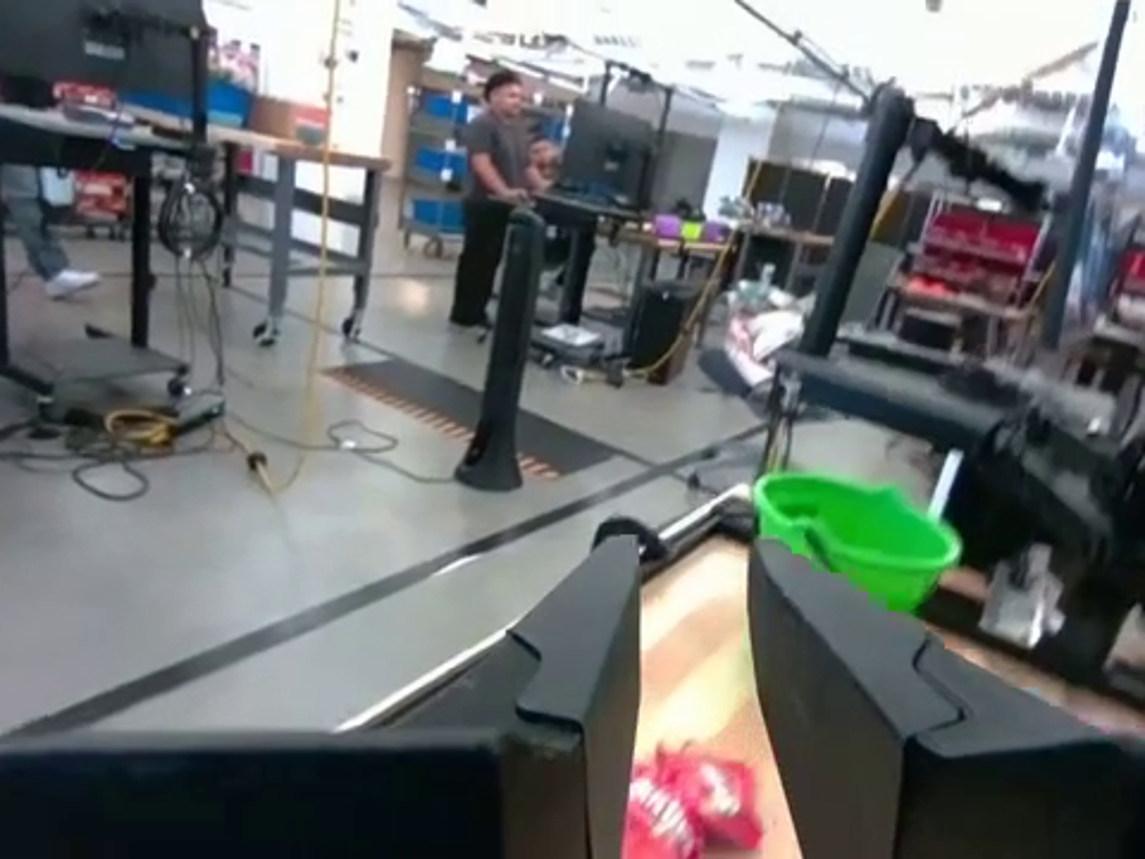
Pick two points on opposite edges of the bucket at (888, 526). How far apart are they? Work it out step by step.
True span ~ 16.9 cm
Edge pixels: (766, 475), (941, 576)
Apparent span = sqrt((941 - 766)**2 + (576 - 475)**2) = 202 px
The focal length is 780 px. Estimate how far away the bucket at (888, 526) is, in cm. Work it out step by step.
Depth = focal length * true span / apparent span = 780 * 16.9 / 202 = 65.3 cm
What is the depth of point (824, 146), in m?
5.444
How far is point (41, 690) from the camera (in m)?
1.546
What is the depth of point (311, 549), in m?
2.270
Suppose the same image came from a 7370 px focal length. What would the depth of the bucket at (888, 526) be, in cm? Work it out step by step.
Depth = focal length * true span / apparent span = 7370 * 16.9 / 202 = 616.6 cm
